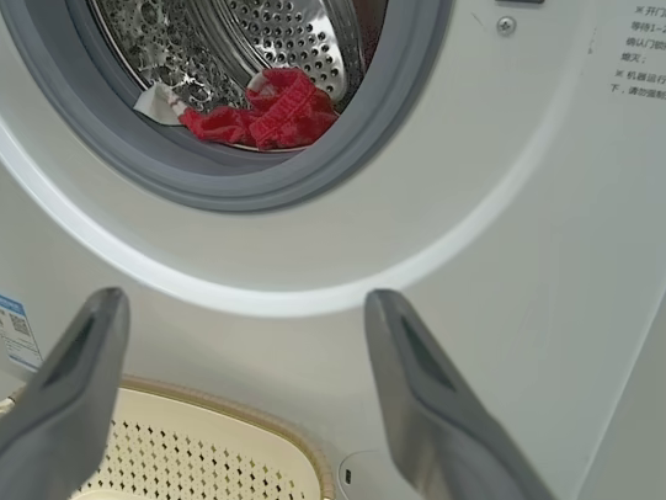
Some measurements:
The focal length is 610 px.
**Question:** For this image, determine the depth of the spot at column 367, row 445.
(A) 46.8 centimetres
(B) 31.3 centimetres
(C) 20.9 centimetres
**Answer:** (A)

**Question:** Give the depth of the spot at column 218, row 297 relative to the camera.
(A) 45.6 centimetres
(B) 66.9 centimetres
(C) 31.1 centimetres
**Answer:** (A)

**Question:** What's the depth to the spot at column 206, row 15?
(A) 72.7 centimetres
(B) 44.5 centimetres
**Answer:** (A)

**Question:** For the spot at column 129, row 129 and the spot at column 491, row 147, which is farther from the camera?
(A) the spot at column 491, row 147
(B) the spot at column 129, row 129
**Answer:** (B)

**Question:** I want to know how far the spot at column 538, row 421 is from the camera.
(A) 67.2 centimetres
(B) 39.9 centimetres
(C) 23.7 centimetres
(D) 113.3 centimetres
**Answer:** (B)

